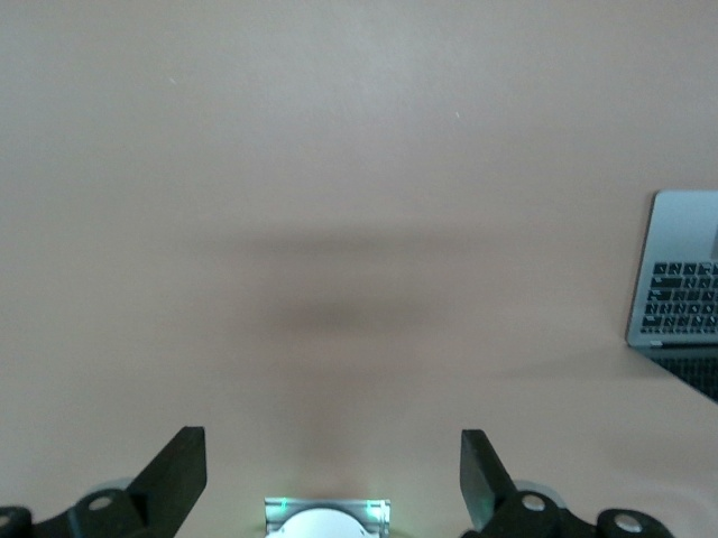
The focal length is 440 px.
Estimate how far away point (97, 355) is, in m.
0.591
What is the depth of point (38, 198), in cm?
52.6
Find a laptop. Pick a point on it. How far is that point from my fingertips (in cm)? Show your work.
Where the fingertips would meet: pixel (335, 438), depth ≈ 16.4 cm
Laptop: pixel (674, 311), depth ≈ 57.4 cm
Ahead = object depth - fingertip depth = 57.4 - 16.4 = 41.0 cm
Right of the fingertips ≈ 42.6 cm
Down from the fingertips ≈ -1.3 cm
Straight-line distance = sqrt(ahead^2 + right^2 + down^2) = sqrt(41.0^2 + 42.6^2 + (-1.3)^2) = 59.1 cm
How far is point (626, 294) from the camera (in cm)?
57.1
